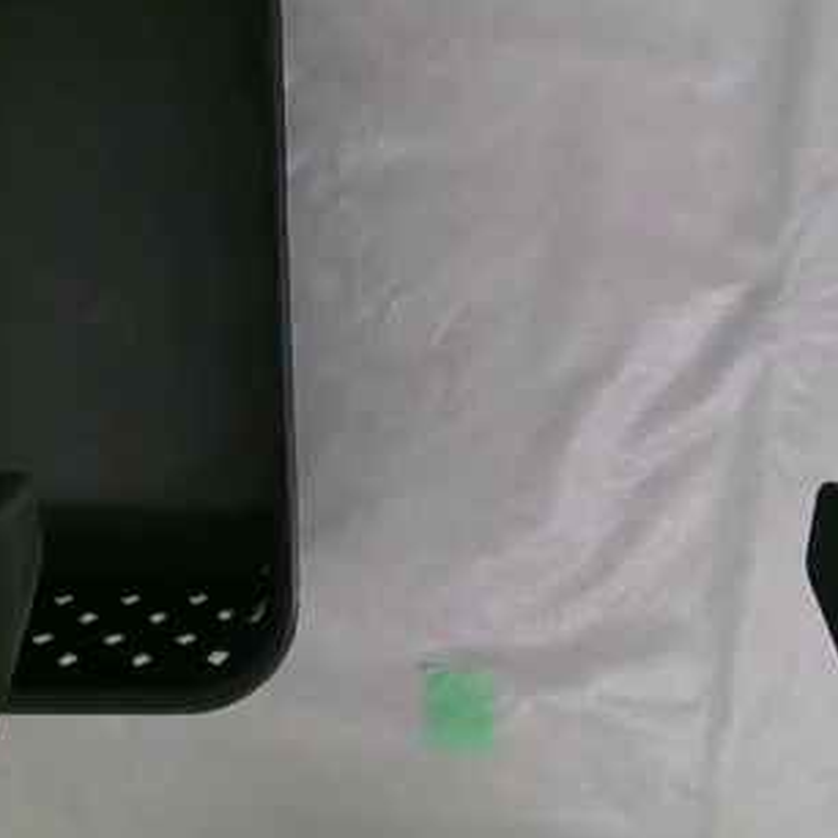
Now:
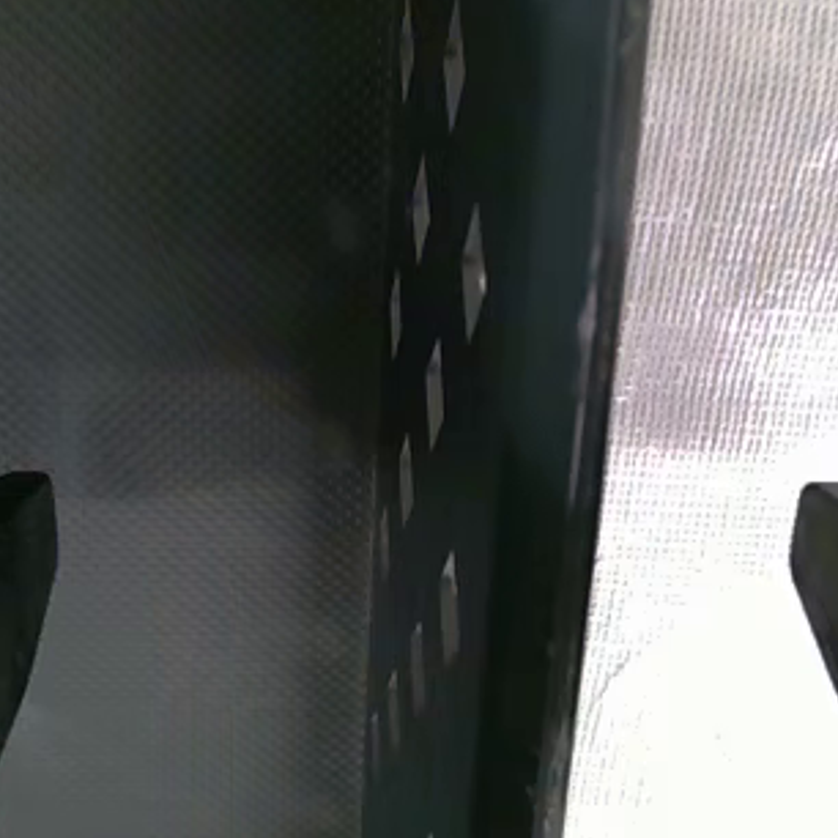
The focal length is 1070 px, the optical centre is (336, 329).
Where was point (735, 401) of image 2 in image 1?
[425, 172]
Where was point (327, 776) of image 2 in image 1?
[263, 360]
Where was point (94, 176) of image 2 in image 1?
[155, 87]
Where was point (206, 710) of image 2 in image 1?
[207, 327]
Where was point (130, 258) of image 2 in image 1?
[170, 120]
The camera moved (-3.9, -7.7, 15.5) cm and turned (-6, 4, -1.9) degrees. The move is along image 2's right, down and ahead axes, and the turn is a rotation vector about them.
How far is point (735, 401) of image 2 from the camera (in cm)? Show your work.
Match in image 1: (425, 172)
Lens distortion: small
With the camera's turn undone = (425, 172) rotated by (6, -4, 1.9) degrees = (358, 58)
Disparity in x = 358 − 735 = -377 px
Pixels from centre = 358 − 336 = 22 px
Depth = (focal length × move right − pixels from centre × move ahead) ÷ disparity = (1070 × (-3.9) − 22 × 15.5) ÷ (-377) = (-4173 − 341) ÷ (-377) = -4514 ÷ (-377) = 12.0 cm
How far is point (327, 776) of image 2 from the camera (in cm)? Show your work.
Match in image 1: (263, 360)
Lens distortion: small
With the camera's turn undone = (263, 360) rotated by (6, -4, 1.9) degrees = (188, 244)
Disparity in y = 244 − 776 = -532 px
Pixels from centre = 244 − 329 = -85 px
Depth = (focal length × move down − pixels from centre × move ahead) ÷ disparity = (1070 × (-7.7) − (-85) × 15.5) ÷ (-532) = (-8239 − (-1317.5)) ÷ (-532) = -6921.5 ÷ (-532) = 13.0 cm
